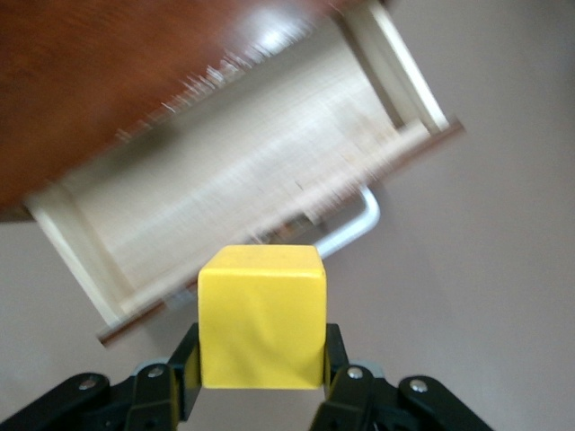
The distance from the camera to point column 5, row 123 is 9.2 in.
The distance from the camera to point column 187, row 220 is 12.9 in.
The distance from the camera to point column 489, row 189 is 18.3 in.
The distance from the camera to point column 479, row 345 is 18.3 in.
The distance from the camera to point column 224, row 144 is 12.9 in.
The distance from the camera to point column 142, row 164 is 12.7 in.
